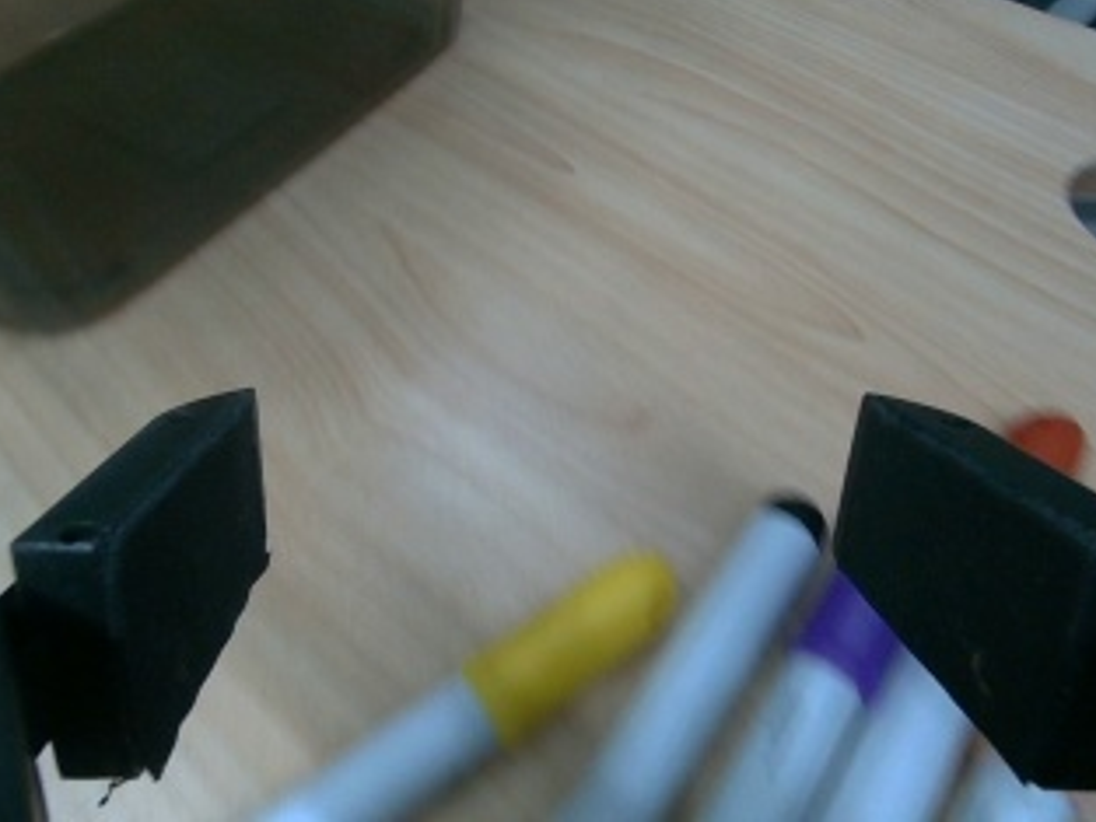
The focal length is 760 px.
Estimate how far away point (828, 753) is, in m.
0.135
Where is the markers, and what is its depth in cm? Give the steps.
Location: (716, 680)
Endpoints: (660, 655), (734, 702)
Span in the image = √((734 - 660)² + (702 - 655)²) = 88 px
Actual span ≈ 1.6 cm
Distance = focal length · actual span / span in the image = 760 · 1.6 / 88 = 13.8 cm
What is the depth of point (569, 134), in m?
0.249
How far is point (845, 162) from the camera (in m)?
0.240
